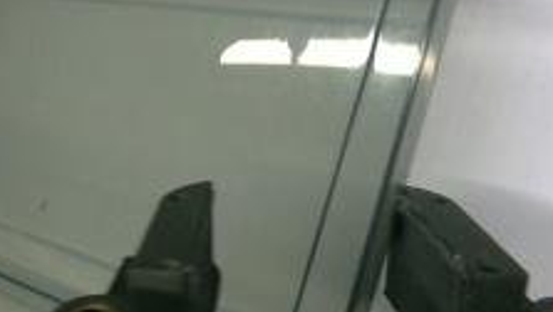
[request] Distance of the spot at pixel column 499, row 8 from the lens (centimeters)?
[reply] 13.8 centimeters.
[request] Looking at this photo, what's the depth of the spot at pixel column 283, row 286 (centimeters)?
[reply] 12.6 centimeters.
[request] Please compare the spot at pixel column 373, row 18 and the spot at pixel column 3, row 82 and say which is nearer to the camera.
[reply] The spot at pixel column 373, row 18.
[request] Checking: how far is the spot at pixel column 531, row 95 from my camera right now (centimeters)?
[reply] 12.7 centimeters.
[request] Judge whether the spot at pixel column 120, row 243 lies more than 40 centimeters away from the camera.
[reply] No.
[request] Roughly how far is the spot at pixel column 283, row 286 from the spot at pixel column 531, row 95 in the actual scene (centimeters)?
[reply] 7.3 centimeters.
